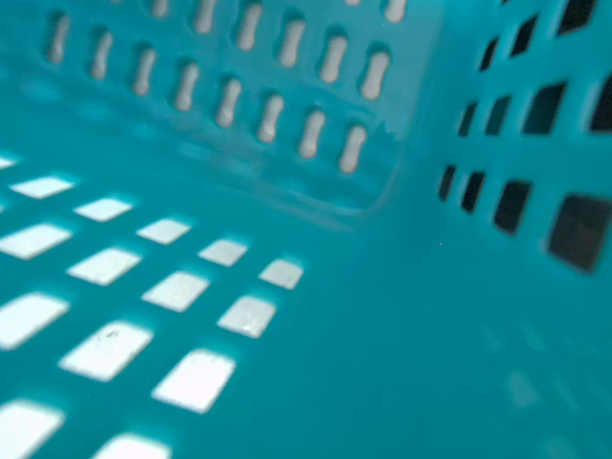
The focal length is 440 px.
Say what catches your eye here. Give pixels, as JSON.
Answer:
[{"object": "turquoise perforated basket", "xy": [405, 386]}]

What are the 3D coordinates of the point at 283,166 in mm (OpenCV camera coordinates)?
(-4, -13, 99)

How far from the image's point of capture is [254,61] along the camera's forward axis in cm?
9.8

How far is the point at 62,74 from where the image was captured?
0.351ft

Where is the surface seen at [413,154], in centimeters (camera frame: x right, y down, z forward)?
(2.3, -1.5, 9.3)

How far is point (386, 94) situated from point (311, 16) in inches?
0.83

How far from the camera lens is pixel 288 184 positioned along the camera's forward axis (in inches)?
3.90

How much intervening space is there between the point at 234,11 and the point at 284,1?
10 mm

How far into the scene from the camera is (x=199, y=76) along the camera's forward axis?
101 millimetres

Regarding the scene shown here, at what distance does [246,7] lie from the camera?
0.097 m

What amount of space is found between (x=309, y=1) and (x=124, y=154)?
4.7cm

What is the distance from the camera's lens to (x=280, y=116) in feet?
0.322

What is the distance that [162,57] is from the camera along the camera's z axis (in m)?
0.102

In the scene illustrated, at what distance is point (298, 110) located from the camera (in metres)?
0.097
